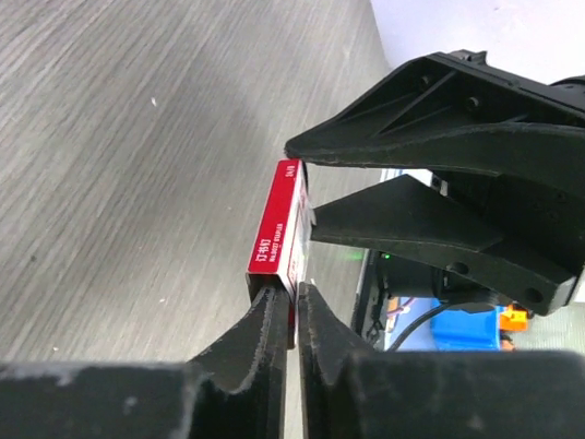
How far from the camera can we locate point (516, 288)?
18.2 cm

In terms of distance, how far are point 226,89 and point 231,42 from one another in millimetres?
30

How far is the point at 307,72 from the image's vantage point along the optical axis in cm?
34.6

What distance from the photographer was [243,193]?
0.26 meters

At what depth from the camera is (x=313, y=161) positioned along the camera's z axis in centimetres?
18.3

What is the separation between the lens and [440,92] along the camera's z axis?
7.27 inches

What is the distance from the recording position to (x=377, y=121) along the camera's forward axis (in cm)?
19.1

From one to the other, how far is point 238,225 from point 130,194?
3.17 inches

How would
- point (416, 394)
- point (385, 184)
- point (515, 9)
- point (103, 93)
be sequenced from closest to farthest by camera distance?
1. point (416, 394)
2. point (103, 93)
3. point (385, 184)
4. point (515, 9)

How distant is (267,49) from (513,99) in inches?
6.99

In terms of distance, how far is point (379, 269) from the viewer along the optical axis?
0.46m

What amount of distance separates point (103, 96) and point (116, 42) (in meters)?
0.03

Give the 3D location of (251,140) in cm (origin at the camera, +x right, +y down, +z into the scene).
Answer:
(-2.5, -4.9, 27.1)

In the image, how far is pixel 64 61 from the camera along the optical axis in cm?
16.2

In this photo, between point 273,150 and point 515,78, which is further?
point 273,150

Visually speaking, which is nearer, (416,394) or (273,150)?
(416,394)

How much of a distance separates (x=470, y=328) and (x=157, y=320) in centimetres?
65.9

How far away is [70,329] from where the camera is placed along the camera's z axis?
0.16 m

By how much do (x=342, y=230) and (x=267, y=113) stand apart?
0.401 feet

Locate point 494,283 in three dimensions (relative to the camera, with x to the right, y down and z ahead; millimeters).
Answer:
(91, 29, 190)

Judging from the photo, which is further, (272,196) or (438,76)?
(438,76)

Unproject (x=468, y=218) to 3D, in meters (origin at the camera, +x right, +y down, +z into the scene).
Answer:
(0.083, 0.000, 0.201)

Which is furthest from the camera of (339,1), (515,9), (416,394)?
(515,9)
